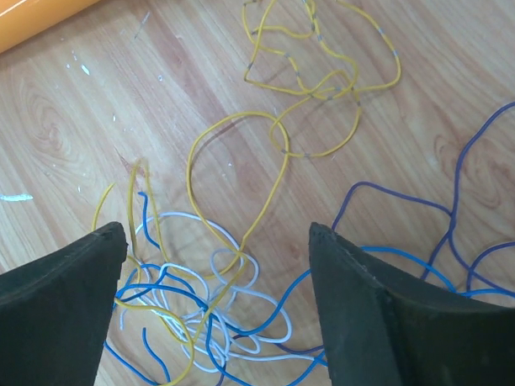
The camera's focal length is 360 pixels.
Prompt: Question for the scene: gripper goes 0.07 m ahead in its facing direction — is the orange toy microphone still beyond it? Return a boolean.
Response: true

Prompt: Whether the orange toy microphone is to the gripper's right. Return a boolean.
Response: false

